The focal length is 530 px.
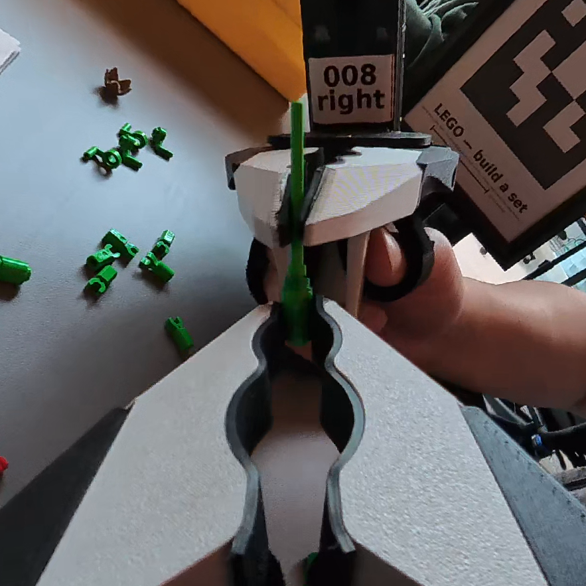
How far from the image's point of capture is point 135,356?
0.645 feet

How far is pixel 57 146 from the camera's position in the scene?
23.5cm

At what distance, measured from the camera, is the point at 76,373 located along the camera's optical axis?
0.174 m

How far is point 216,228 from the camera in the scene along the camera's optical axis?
0.945 ft

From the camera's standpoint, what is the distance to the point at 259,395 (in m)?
0.101

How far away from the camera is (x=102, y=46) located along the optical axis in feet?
1.027

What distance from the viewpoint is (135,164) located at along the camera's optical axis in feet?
0.867

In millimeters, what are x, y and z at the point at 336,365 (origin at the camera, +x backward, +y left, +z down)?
(-105, -9, 15)

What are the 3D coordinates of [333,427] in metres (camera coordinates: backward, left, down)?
(-0.106, -0.008, 0.028)

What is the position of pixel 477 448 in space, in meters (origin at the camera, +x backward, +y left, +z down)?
(-0.083, -0.030, 0.026)

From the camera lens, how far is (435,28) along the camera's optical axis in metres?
0.898

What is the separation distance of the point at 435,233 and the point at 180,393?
0.162 m

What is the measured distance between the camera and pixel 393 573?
2.50 inches

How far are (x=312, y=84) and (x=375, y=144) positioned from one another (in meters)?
0.060
